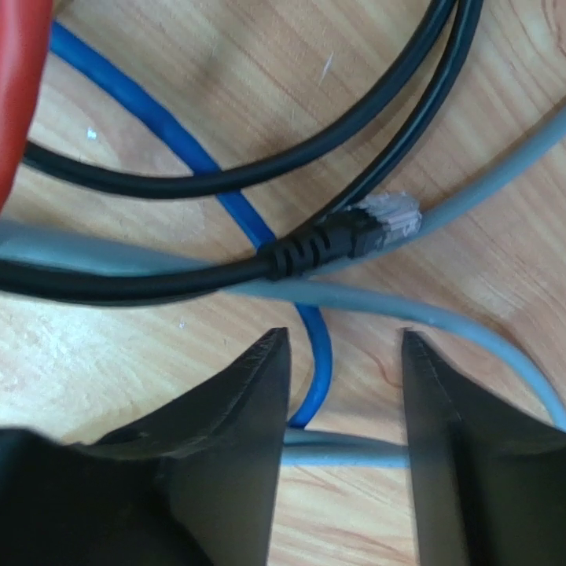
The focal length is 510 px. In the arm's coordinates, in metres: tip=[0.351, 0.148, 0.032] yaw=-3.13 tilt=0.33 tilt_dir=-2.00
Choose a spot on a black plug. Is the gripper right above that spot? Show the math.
Black plug: at (368, 226)
Where the gripper would land: (335, 308)
Offset right in the image ~ 0.007 m
Offset up in the image ~ 0.037 m
Image right, in the arm's axes = (cos(yaw), sin(yaw)) = (cos(-3.13), sin(-3.13)) = (-1.000, -0.012)
Image up, in the arm's axes = (-sin(yaw), cos(yaw)) = (0.012, -1.000)
Move = offset right * image right + offset up * image up = 0.007 * (-1.000, -0.012) + 0.037 * (0.012, -1.000) = (-0.007, -0.037) m
Goal = tip + move = (0.351, 0.148) + (-0.007, -0.037) = (0.344, 0.111) m
Distance to move = sqrt((-0.007)**2 + (-0.037)**2) = 0.038 m
Lined up (within 0.02 m)? 0.038 >= 0.02, so no
